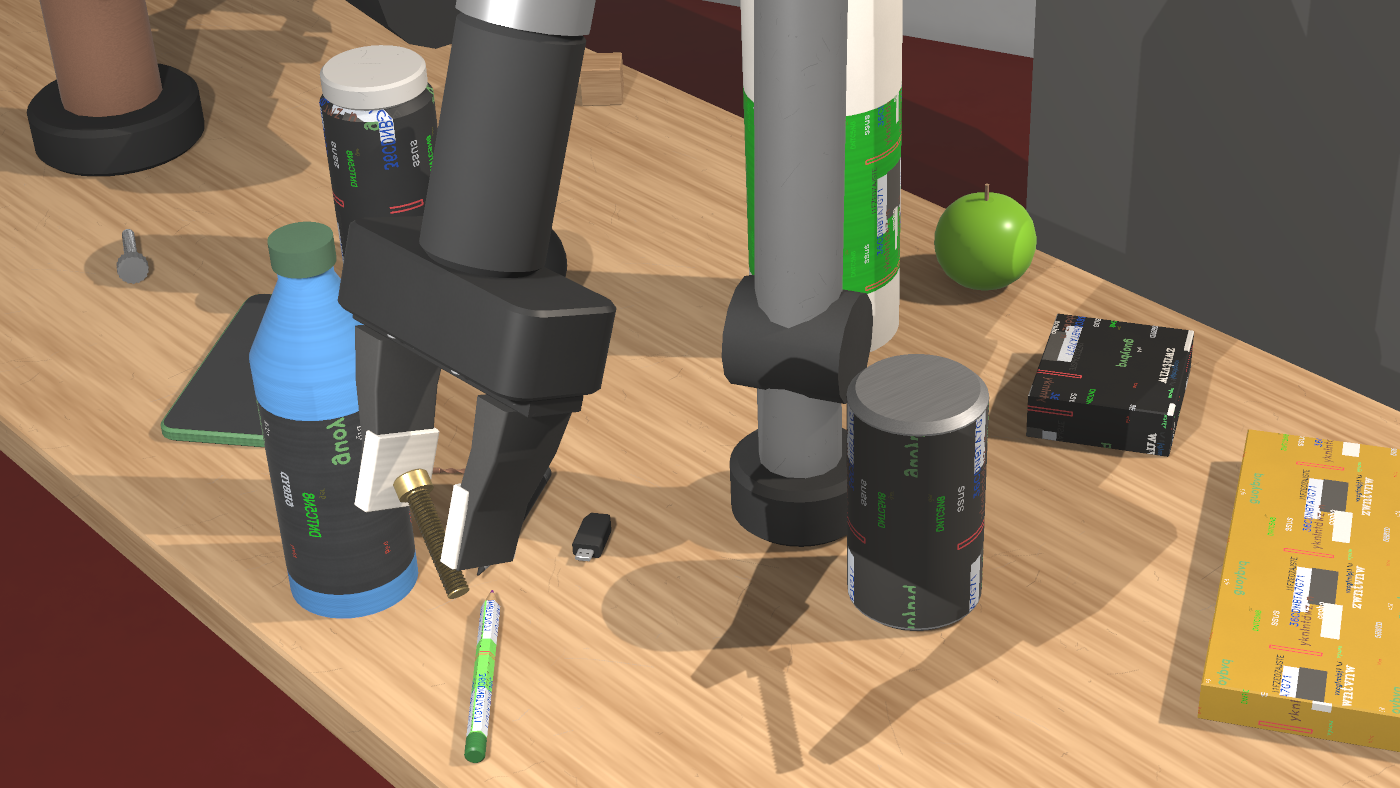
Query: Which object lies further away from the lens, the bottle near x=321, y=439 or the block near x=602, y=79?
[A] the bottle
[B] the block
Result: [B]
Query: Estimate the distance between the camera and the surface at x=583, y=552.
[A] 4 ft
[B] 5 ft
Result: [A]
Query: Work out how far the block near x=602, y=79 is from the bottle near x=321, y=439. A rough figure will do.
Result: 2 ft
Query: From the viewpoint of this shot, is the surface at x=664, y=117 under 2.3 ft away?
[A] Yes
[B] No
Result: [B]
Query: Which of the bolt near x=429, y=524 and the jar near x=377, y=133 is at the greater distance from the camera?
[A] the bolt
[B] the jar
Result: [B]
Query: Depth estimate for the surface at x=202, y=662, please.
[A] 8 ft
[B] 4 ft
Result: [A]
